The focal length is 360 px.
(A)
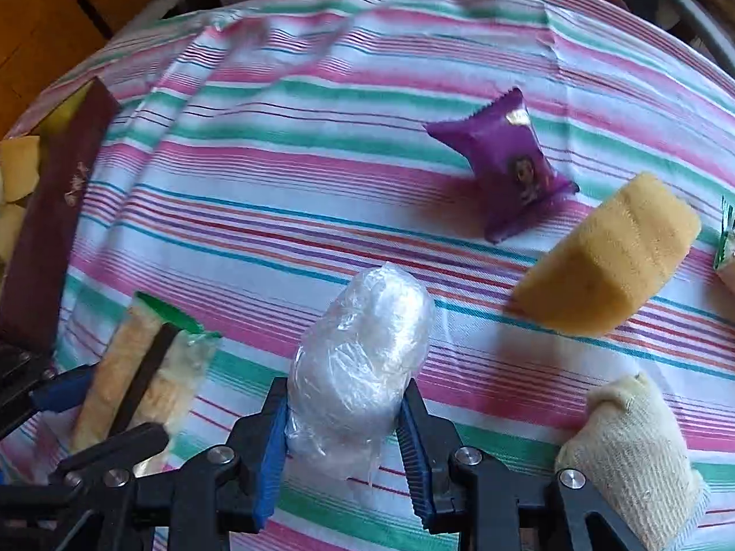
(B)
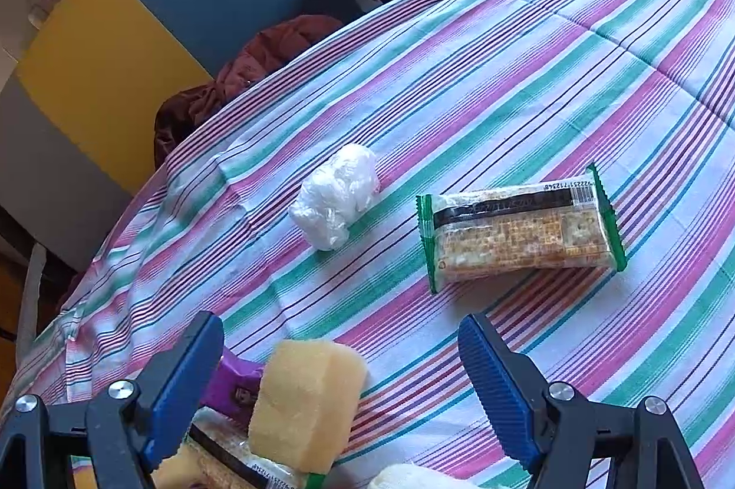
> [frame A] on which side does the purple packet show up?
Right.
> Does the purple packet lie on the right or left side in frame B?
Left.
